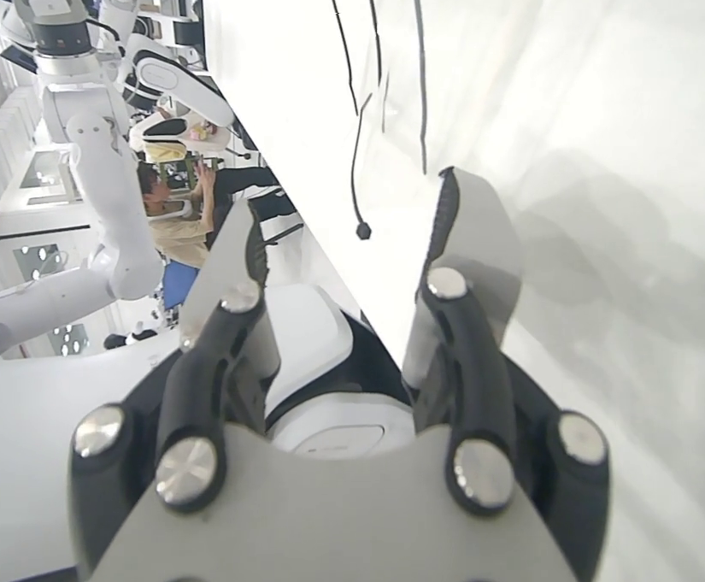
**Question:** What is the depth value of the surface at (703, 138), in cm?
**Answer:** 7.9 centimetres.

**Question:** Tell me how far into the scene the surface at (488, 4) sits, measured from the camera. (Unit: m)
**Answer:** 0.112 metres.

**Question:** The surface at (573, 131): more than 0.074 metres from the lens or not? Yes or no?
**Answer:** Yes.

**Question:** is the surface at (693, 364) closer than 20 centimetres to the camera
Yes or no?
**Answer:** Yes.

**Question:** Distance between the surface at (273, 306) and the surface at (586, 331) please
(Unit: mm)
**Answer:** 461 millimetres.

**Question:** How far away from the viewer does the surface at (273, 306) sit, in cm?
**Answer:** 54.5 centimetres.

